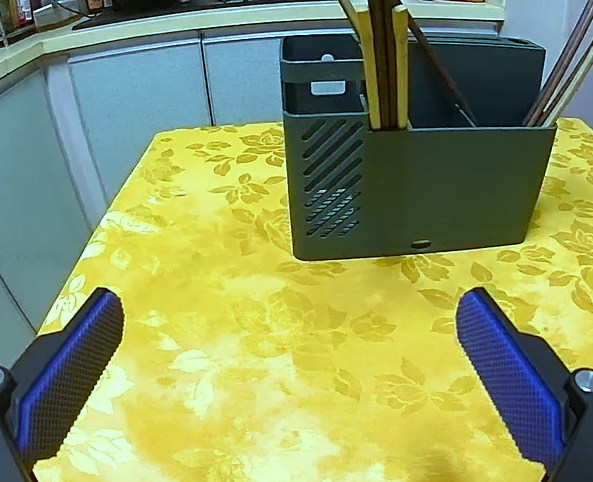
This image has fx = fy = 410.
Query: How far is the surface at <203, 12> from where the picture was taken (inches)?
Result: 34.0 in.
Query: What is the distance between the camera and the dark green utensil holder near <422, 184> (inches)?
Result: 11.5 in.
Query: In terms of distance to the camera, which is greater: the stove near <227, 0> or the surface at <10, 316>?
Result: The stove near <227, 0>.
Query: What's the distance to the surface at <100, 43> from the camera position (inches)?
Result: 33.6 in.
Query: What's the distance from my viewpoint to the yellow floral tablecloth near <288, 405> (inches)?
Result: 9.4 in.
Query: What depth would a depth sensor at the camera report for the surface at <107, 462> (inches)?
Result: 8.0 in.
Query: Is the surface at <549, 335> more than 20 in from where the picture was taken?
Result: No.
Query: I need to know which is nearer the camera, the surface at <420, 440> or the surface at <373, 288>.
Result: The surface at <420, 440>.
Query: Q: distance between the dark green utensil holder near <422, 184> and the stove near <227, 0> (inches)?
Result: 35.3 in.
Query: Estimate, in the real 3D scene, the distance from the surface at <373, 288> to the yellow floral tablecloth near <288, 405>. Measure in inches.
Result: 4.5 in.
